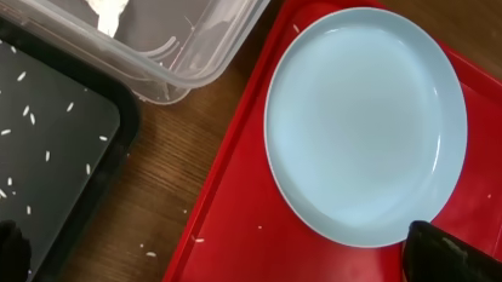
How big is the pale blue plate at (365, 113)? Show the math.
Actual size ≈ 18.5 cm
Edges: (365, 9), (365, 246)
Size in the image = 246 - 9 = 237 px
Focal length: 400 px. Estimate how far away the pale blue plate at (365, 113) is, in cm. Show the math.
Distance = focal length * actual size / size in the image = 400 * 18.5 / 237 = 31.2 cm
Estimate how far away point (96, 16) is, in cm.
25.8
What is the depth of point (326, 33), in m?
0.31
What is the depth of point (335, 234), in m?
0.30
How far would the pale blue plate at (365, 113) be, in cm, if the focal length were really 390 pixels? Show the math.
Distance = focal length * actual size / size in the image = 390 * 18.5 / 237 = 30.4 cm
